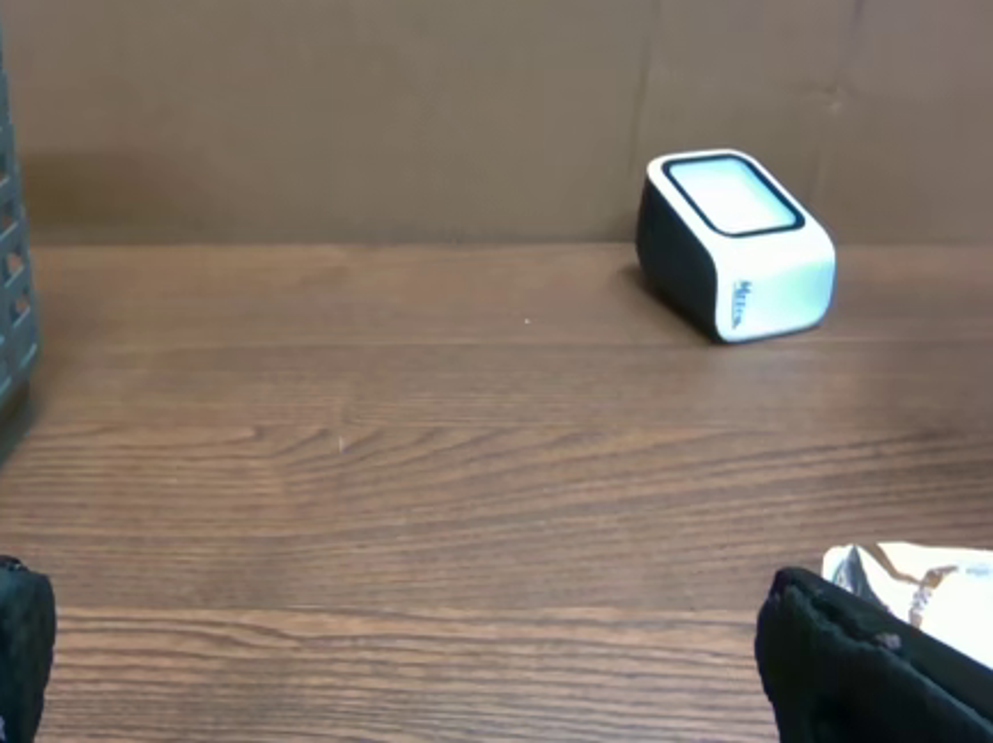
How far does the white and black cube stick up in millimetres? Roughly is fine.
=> As it sits, the white and black cube is 87 mm tall.
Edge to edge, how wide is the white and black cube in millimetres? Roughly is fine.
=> Measured across, the white and black cube comes to 145 mm.
